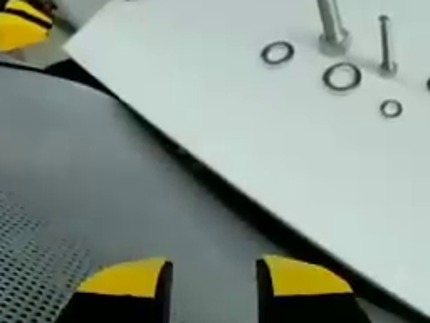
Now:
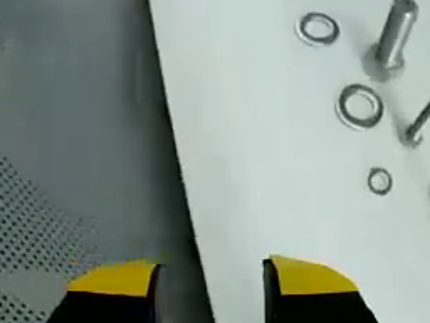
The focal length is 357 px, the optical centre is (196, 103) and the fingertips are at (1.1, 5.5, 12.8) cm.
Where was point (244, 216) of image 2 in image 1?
[314, 196]
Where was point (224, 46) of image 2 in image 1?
[220, 107]
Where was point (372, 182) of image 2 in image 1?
[385, 113]
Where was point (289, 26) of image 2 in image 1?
[255, 65]
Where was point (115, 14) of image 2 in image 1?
[122, 136]
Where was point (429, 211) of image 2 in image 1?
out of view
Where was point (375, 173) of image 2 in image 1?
[384, 106]
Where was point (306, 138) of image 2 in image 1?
[322, 121]
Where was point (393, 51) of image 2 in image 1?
[336, 29]
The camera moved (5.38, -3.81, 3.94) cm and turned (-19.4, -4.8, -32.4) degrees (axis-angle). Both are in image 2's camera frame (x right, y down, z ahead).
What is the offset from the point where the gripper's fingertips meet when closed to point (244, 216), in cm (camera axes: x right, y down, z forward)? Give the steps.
In image 1: (314, 196)
Lens distortion: too large to triangulate
Depth by eye: about 21.3 cm
Right of the camera: about 3.0 cm
Down from the camera: about 7.0 cm
From the fingertips = (right, down, depth) - fingertips = (3.0, 7.0, 21.3) - (1.1, 5.5, 12.8) = (1.9, 1.5, 8.5) cm
Would closing now pinch that exact spot? no
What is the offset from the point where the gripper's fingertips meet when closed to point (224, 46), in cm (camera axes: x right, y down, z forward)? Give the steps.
In image 1: (220, 107)
Lens distortion: small
Without the rotation = (220, 107) rotated by (19.4, 4.8, 32.4) degrees = (279, 10)
Shift in x = 279 - 224 = 55 px
Pixels from centre = 279 - 196 = 83 px
Depth = (focal length * move right - pixels from centre * move ahead) / shift = (357 * 5.38 - 83 * 3.94) / 55 = (1920.66 - 327.02) / 55 = 1593.64 / 55 = 29.0 cm
Right of the camera = (x - centre x) * depth / focal length = (224 - 196) * 29.0 / 357 = 2.3 cm
Down from the camera = (y - centre y) * depth / focal length = (46 - 103) * 29.0 / 357 = -4.6 cm
From the fingertips = (right, down, depth) - fingertips = (2.3, -4.6, 29.0) - (1.1, 5.5, 12.8) = (1.2, -10.1, 16.2) cm
Would closing now pinch that exact spot? no
